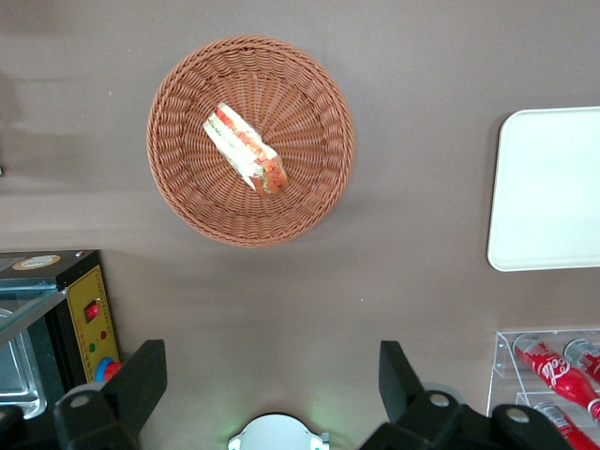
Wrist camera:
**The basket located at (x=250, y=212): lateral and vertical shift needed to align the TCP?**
6.8 centimetres to the left and 1.0 centimetres up, then it's aligned.

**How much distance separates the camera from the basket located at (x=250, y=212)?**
Approximately 58.0 centimetres.

